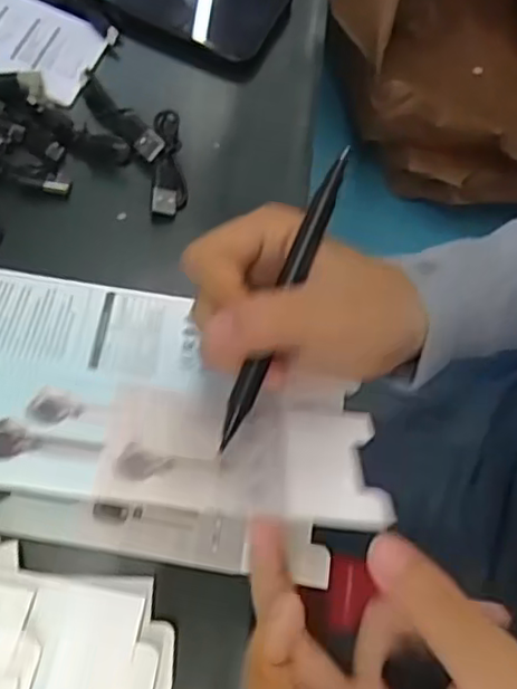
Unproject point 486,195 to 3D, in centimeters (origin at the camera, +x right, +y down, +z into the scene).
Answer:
(36.9, -24.8, 116.5)

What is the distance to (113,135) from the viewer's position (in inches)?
14.25

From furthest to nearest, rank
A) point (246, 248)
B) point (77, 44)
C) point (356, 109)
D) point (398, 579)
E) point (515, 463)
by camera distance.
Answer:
point (356, 109) > point (515, 463) > point (77, 44) > point (246, 248) > point (398, 579)

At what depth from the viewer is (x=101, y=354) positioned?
0.30 meters

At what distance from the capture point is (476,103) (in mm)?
1175

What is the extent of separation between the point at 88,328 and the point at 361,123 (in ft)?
3.05

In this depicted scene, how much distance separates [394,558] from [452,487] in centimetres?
24.7

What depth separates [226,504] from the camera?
0.26 m

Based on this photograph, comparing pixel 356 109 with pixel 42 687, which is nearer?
pixel 42 687

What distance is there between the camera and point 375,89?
1.10m

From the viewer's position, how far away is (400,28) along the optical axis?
135.9cm

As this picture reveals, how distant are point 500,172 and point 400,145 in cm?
16.9

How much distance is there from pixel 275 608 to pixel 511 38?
140.0 centimetres

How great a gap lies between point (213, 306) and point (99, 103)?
0.18m

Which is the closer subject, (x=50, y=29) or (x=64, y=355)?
(x=64, y=355)

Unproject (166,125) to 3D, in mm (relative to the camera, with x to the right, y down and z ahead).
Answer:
(-50, -119, 368)

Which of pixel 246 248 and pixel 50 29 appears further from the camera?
pixel 50 29

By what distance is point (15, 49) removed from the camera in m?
0.38

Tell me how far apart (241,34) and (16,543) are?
29.9 centimetres

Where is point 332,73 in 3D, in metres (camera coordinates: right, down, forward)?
(0.112, -0.427, 1.079)

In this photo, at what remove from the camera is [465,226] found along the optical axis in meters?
1.22

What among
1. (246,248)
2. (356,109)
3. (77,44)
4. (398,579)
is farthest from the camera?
(356,109)

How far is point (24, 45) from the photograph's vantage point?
37.6 cm
